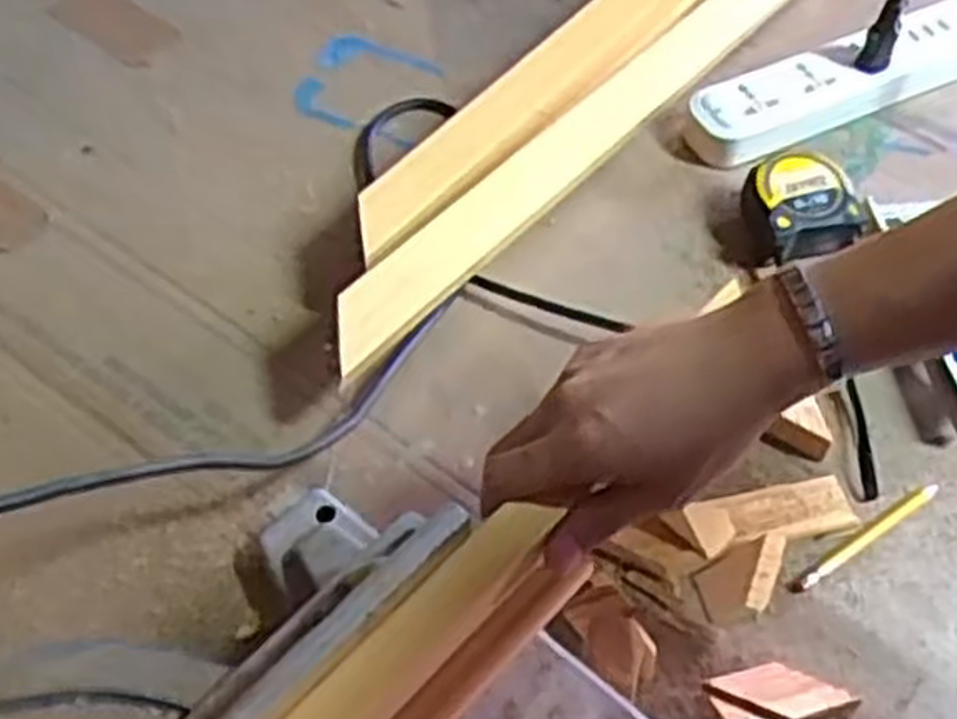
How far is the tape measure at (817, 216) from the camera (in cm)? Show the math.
Edge pixels: (748, 230), (853, 185)
True span across the view ≈ 7.4 cm
Span in the image = √((853 − 748)² + (230 − 185)²) = 114 px
Focal length ≈ 1110 px
Distance = focal length × true span ÷ span in the image = 1110 × 7.4 ÷ 114 = 72.1 cm
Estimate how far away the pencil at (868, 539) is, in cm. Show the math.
Edge pixels: (792, 591), (936, 484)
True span across the view ≈ 9.9 cm
Span in the image = √((936 − 792)² + (591 − 484)²) = 179 px
Distance = focal length × true span ÷ span in the image = 1110 × 9.9 ÷ 179 = 61.4 cm
